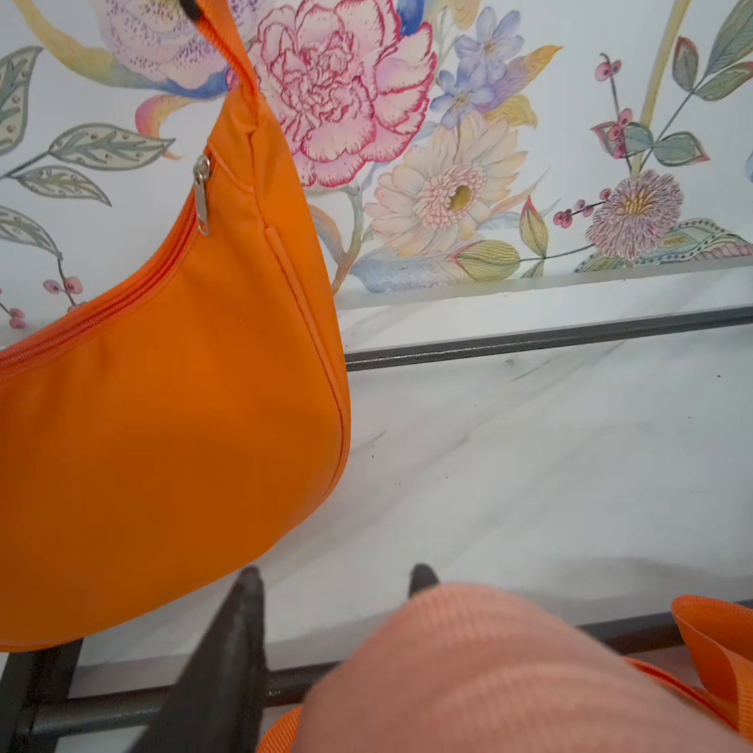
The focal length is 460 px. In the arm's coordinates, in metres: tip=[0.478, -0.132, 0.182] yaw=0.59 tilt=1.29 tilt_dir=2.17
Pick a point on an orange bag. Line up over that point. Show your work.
Orange bag: pixel (43, 467)
Where the gripper would land: (347, 737)
Offset right in the image ≈ -0.128 m
Offset up in the image ≈ 0.071 m
Image right, in the arm's axes = (cos(yaw), sin(yaw)) = (cos(0.59), sin(0.59)) = (0.831, 0.556)
Image up, in the arm's axes = (-sin(yaw), cos(yaw)) = (-0.556, 0.831)
Move = offset right * image right + offset up * image up = -0.128 * (0.831, 0.556) + 0.071 * (-0.556, 0.831) = (-0.146, -0.012) m
New position = tip + move = (0.478, -0.132) + (-0.146, -0.012) = (0.332, -0.144) m
Length of the move = sqrt((-0.146)^2 + (-0.012)^2) = 0.146 m
Lined up already (within 0.02 m)? 0.146 >= 0.02, so no
